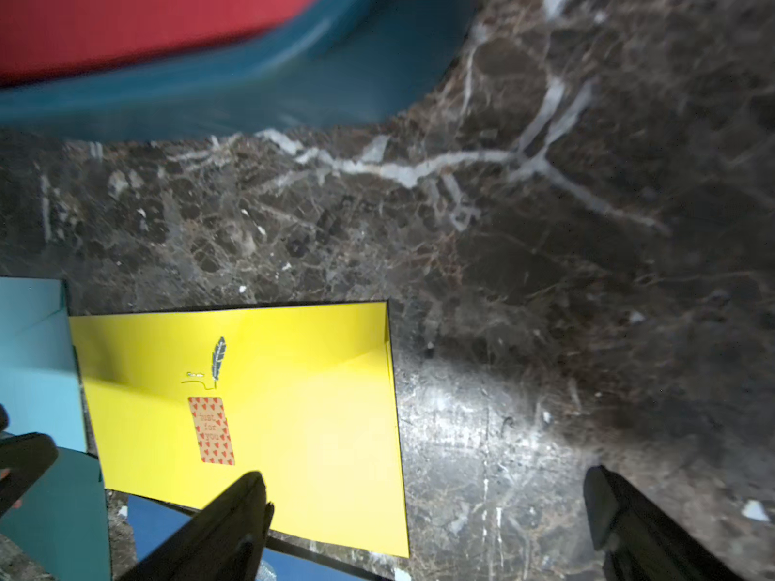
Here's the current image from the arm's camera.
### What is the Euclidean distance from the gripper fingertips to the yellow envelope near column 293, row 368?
0.090 meters

